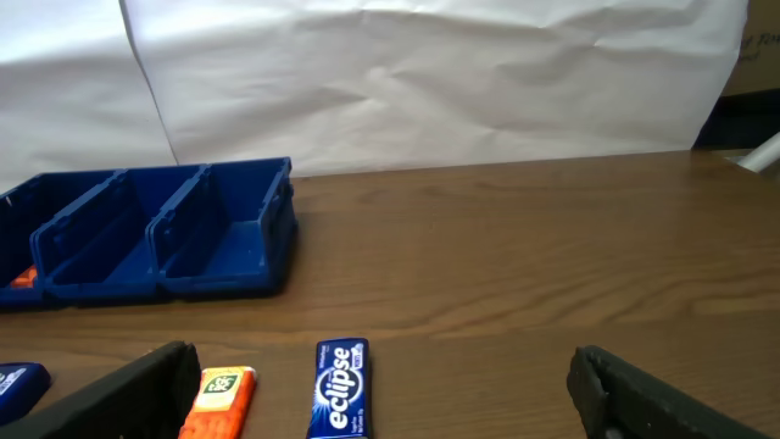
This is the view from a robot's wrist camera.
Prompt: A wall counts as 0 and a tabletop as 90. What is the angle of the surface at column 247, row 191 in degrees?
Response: 1°

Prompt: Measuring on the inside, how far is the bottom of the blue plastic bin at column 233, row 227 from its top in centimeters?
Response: 8 cm

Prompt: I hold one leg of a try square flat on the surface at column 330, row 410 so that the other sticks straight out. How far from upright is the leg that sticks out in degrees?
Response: 1°

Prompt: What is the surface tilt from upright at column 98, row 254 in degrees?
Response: 3°

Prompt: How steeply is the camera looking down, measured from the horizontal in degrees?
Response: 30°

